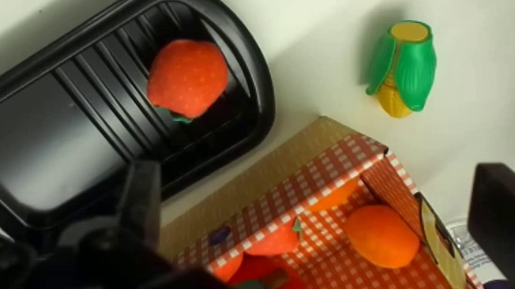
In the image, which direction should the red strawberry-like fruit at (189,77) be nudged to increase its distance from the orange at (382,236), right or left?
Left.
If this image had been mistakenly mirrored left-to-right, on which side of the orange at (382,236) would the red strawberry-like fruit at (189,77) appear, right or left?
Right.
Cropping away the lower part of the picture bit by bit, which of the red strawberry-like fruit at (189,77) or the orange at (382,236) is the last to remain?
The red strawberry-like fruit.
